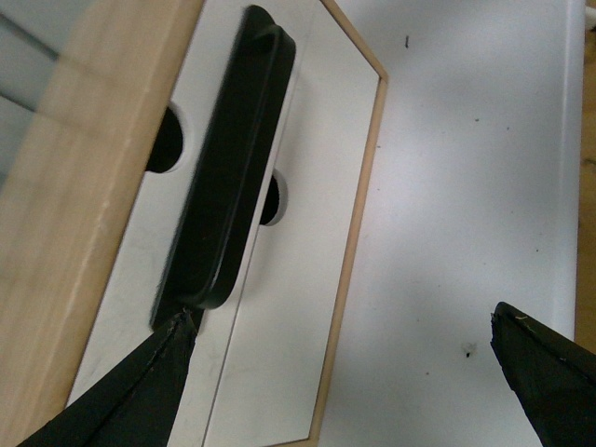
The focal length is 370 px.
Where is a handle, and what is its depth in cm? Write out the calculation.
Position in the image: (214, 227)
Edges: (197, 164), (261, 183)
Size in the image = sqrt((261 - 197)^2 + (183 - 164)^2) = 67 px
Actual size: about 3.6 cm
Depth = focal length * actual size / size in the image = 370 * 3.6 / 67 = 19.9 cm
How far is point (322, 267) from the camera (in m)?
0.291
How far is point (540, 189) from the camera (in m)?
0.251
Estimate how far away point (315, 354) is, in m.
0.286
